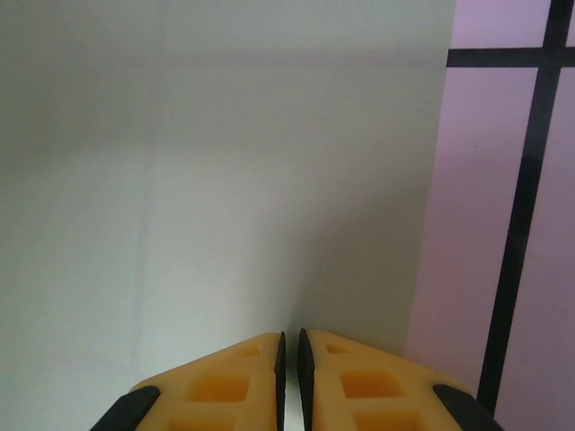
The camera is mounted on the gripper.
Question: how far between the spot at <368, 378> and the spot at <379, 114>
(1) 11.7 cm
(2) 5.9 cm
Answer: (2)

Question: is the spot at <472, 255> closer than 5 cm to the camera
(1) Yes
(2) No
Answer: (2)

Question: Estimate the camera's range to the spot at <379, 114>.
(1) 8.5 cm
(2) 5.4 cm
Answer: (1)

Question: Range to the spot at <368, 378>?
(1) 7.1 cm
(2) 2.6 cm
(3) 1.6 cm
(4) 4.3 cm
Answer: (1)

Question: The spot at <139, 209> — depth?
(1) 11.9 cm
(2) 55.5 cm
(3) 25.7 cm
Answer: (1)

